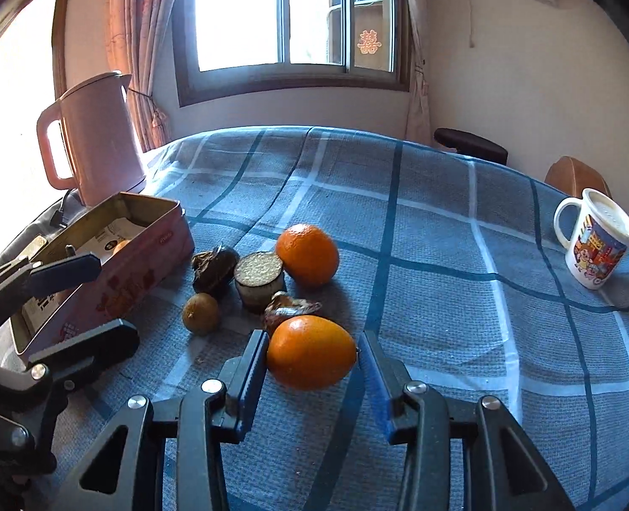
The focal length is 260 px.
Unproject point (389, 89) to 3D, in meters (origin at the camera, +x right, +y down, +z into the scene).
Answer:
(0.589, -1.319, 1.689)

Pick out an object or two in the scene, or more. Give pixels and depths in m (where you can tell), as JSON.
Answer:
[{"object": "small brown fruit", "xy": [200, 312], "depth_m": 0.151}, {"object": "white printed mug", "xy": [594, 240]}, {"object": "small orange", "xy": [311, 353], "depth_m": 0.100}, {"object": "cut dark fruit", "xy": [259, 281], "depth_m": 0.161}, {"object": "pink kettle", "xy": [97, 139]}, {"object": "open pink tin", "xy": [140, 249], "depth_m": 0.174}]

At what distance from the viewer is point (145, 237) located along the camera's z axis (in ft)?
0.580

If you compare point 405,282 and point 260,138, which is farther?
point 260,138

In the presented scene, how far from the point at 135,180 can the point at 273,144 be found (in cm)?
24.4

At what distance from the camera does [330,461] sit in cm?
9.8

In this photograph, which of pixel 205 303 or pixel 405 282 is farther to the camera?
pixel 405 282

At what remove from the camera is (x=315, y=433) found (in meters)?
0.111

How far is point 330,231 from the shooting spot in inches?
9.69

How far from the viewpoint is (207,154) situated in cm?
37.0

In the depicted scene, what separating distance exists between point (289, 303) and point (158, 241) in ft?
0.431

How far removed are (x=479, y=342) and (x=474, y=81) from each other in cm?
246.1

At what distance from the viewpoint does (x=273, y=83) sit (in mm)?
1128

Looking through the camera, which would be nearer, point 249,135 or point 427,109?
point 249,135

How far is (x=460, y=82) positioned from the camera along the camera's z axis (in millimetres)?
1649

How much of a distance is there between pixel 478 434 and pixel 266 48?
5.246 ft

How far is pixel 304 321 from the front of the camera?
0.111m

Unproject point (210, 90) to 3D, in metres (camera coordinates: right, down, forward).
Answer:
(-0.469, -0.763, 0.944)
